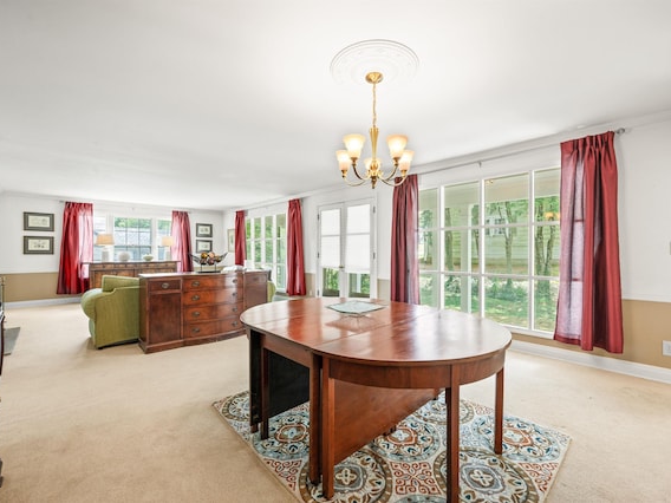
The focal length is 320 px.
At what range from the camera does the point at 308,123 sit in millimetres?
2898

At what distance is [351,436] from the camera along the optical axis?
160 centimetres

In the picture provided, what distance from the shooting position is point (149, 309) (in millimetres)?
3659

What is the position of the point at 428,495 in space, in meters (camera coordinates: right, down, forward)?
(0.43, 1.12, 1.44)

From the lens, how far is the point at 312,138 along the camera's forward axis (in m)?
3.30

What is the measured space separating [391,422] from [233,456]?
90cm

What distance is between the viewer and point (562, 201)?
119 inches

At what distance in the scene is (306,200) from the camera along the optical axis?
6.30 meters

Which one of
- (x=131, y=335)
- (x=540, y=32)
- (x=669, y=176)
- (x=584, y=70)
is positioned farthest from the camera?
(x=131, y=335)

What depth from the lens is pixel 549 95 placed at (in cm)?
228

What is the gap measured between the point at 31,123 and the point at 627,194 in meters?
5.42

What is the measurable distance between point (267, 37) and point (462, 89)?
4.47 feet

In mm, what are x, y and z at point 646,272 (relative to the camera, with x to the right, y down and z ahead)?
(2767, 183, 2683)

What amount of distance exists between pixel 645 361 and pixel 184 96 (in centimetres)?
442

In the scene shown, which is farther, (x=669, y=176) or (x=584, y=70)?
(x=669, y=176)

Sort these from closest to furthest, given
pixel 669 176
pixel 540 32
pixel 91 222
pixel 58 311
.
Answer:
pixel 540 32, pixel 669 176, pixel 58 311, pixel 91 222

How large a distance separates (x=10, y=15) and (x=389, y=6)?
6.03 feet

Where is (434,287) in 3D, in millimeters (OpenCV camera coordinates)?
(1335, 484, 4207)

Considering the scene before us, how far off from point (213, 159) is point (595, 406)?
4570 mm

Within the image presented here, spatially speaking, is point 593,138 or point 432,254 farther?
point 432,254

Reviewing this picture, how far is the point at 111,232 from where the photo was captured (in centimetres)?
765

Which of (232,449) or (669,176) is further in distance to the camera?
(669,176)

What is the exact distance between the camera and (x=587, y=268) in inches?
110
